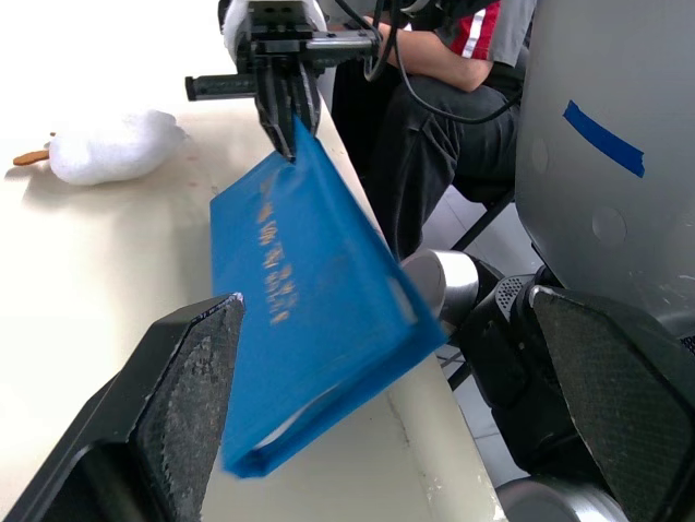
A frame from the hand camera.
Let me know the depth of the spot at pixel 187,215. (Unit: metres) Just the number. 0.278
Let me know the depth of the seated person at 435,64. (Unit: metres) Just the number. 0.844
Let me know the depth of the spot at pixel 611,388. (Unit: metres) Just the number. 0.073
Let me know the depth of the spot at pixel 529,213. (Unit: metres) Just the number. 0.263
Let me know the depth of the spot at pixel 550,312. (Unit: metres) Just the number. 0.095
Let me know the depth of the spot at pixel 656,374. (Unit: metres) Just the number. 0.063
